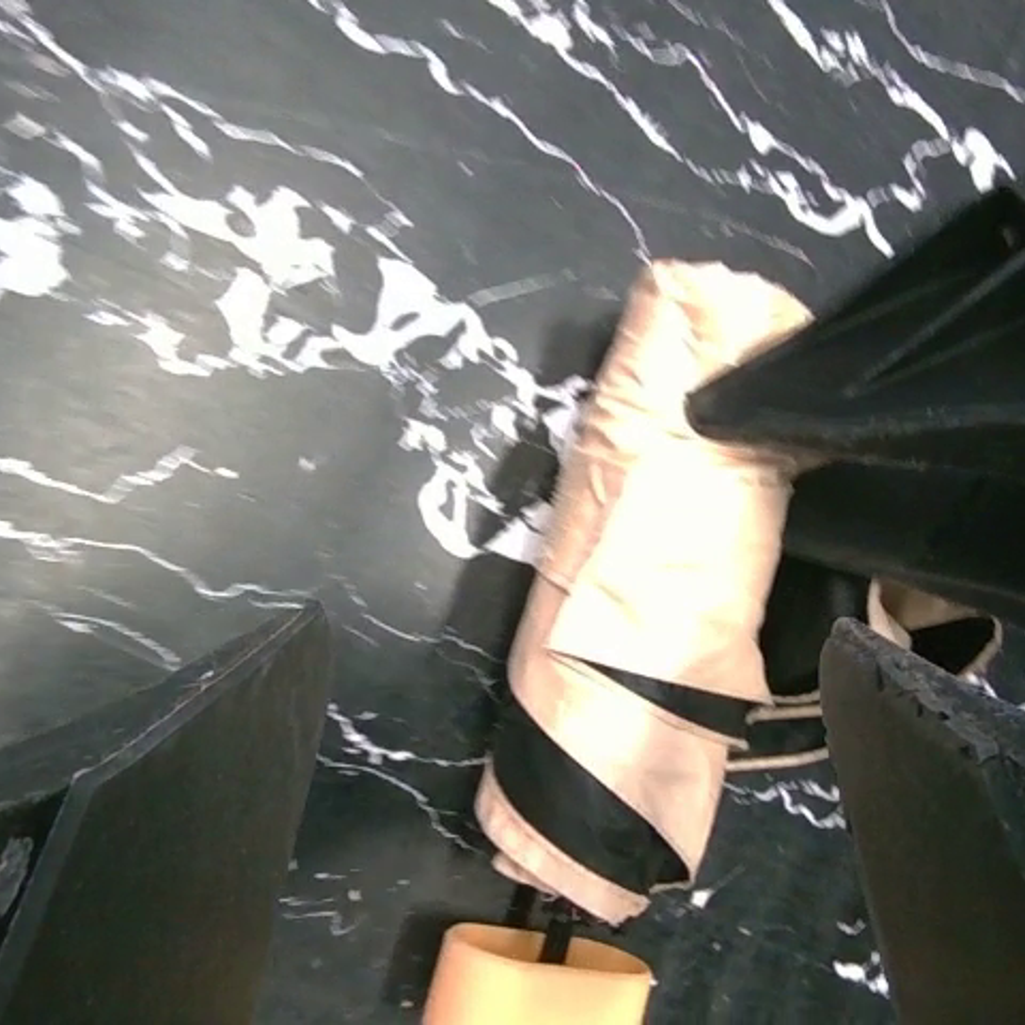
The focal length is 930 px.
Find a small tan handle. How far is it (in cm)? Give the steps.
Position in the image: (494, 987)
Opposite edges: (434, 973), (650, 973)
Span in the image = 650 - 434 = 216 px
Real span: about 4.8 cm
Distance = focal length * real span / span in the image = 930 * 4.8 / 216 = 20.7 cm
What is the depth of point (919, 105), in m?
0.302
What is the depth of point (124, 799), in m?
0.084
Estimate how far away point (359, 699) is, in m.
0.216
